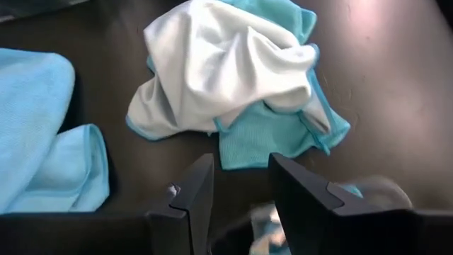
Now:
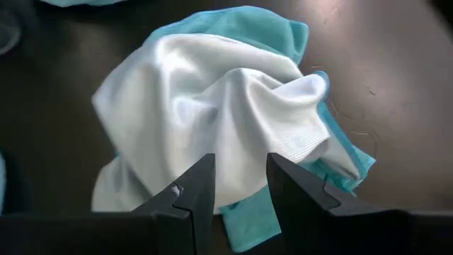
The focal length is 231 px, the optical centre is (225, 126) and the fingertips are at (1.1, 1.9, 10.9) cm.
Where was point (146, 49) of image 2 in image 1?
[185, 4]
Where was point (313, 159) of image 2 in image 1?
[295, 108]
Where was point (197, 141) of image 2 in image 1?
[208, 69]
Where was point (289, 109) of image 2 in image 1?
[281, 65]
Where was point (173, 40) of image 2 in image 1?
[204, 2]
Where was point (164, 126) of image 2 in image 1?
[187, 55]
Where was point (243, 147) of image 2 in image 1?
[239, 77]
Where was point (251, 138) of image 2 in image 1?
[246, 73]
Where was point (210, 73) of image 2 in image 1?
[228, 32]
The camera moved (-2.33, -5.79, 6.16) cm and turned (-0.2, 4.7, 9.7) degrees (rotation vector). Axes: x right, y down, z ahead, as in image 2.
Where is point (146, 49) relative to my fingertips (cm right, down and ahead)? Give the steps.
Same point in image 1: (185, 4)
Lens distortion: small
Without the rotation = (185, 4) rotated by (0.2, -4.7, -9.7) degrees = (144, 11)
Parallax in y = 11 - 49 = -38 px
Pixels from centre = 11 - 126 = -115 px
Depth = (focal length × move down - pixels from centre × move ahead) / parallax = (231 × (-5.79) - (-115) × 6.16) / (-38) = (-1337.49 - (-708.4)) / (-38) = -629.09 / (-38) = 16.6 cm
Right of the camera = (x - centre x) × depth / focal length = (146 - 225) × 16.6 / 231 = -5.7 cm
Down from the camera = (y - centre y) × depth / focal length = (49 - 126) × 16.6 / 231 = -5.5 cm
Offset = (right, down, depth) - fingertips = (-5.7, -5.5, 16.6) - (1.1, 1.9, 10.9) = (-6.8, -7.4, 5.7) cm
Would closing now pinch that exact spot? no
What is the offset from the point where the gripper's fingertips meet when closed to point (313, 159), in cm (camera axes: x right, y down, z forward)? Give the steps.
Same point in image 1: (295, 108)
Lens distortion: small
Without the rotation = (295, 108) rotated by (0.2, -4.7, -9.7) degrees = (271, 98)
Parallax in y = 98 - 159 = -61 px
Pixels from centre = 98 - 126 = -28 px
Depth = (focal length × move down - pixels from centre × move ahead) / parallax = (231 × (-5.79) - (-28) × 6.16) / (-61) = (-1337.49 - (-172.48)) / (-61) = -1165.01 / (-61) = 19.1 cm
Right of the camera = (x - centre x) × depth / focal length = (313 - 225) × 19.1 / 231 = 7.3 cm
Down from the camera = (y - centre y) × depth / focal length = (159 - 126) × 19.1 / 231 = 2.7 cm
Offset = (right, down, depth) - fingertips = (7.3, 2.7, 19.1) - (1.1, 1.9, 10.9) = (6.2, 0.8, 8.2) cm
Would closing now pinch that exact spot? no
